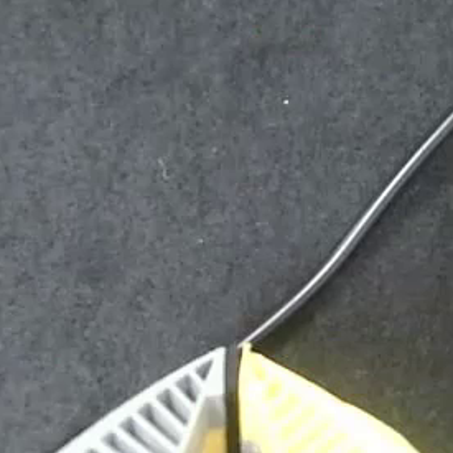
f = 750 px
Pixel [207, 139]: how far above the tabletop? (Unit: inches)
0.0 in.
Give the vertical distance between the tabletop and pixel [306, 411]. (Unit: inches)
1.2 in.
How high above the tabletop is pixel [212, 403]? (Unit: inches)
1.1 in.
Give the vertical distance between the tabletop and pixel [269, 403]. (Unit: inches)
1.1 in.
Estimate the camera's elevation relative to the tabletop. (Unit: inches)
5.4 in.
